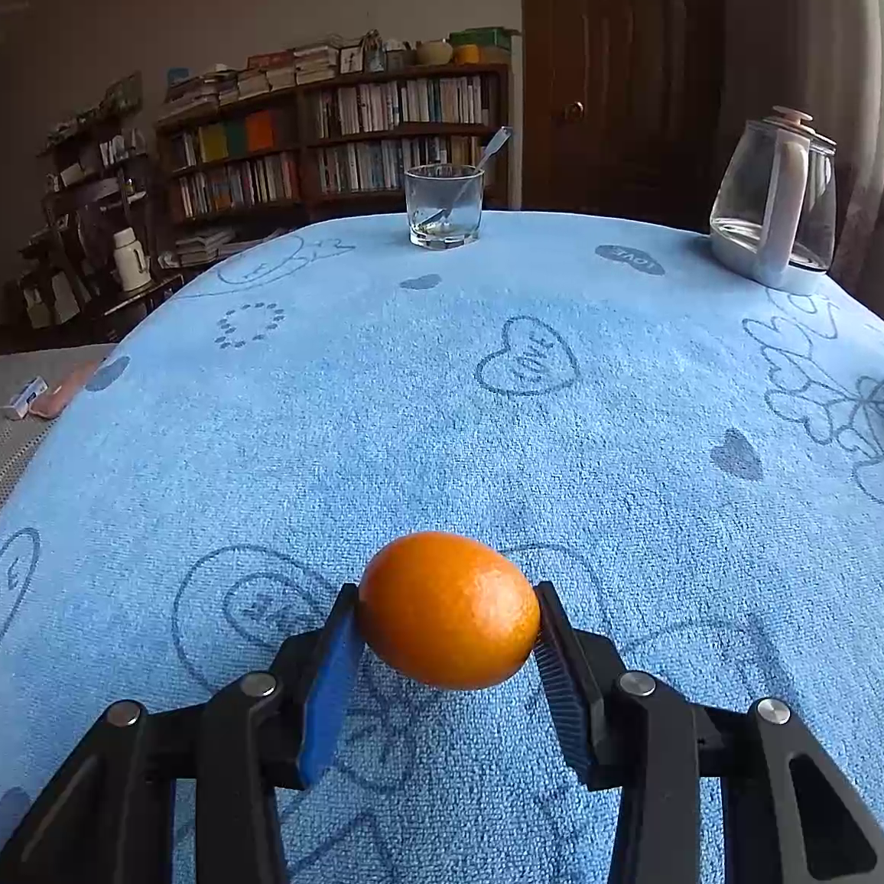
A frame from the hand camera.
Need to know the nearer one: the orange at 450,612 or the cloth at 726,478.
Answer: the orange
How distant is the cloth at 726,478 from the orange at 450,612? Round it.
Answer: 0.16 meters
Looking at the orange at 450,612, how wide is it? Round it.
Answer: 0.04 meters
